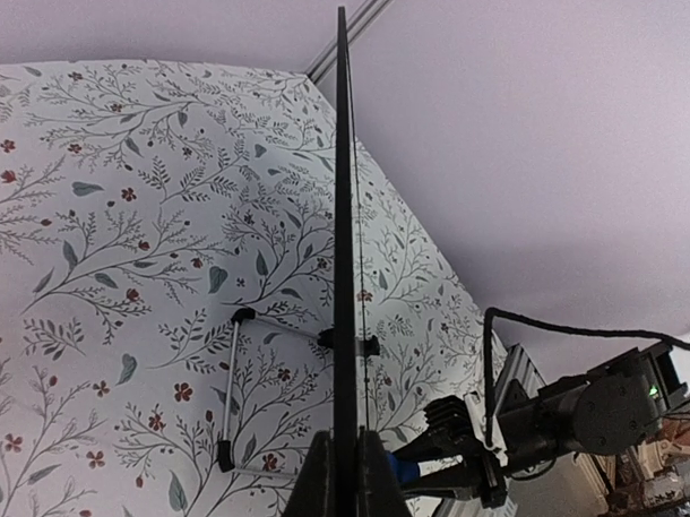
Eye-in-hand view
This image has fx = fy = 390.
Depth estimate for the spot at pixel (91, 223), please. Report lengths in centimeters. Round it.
Seen from the camera, the spot at pixel (91, 223) lies at a depth of 30 centimeters.
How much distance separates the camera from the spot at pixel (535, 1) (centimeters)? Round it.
The spot at pixel (535, 1) lies at roughly 52 centimeters from the camera.
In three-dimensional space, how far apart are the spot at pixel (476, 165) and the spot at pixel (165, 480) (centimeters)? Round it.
The distance separating the spot at pixel (476, 165) and the spot at pixel (165, 480) is roughly 67 centimeters.
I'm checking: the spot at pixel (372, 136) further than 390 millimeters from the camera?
yes
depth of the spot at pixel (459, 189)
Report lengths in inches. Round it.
Along the camera's viewing axis, the spot at pixel (459, 189) is 28 inches out.
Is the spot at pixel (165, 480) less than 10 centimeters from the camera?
no
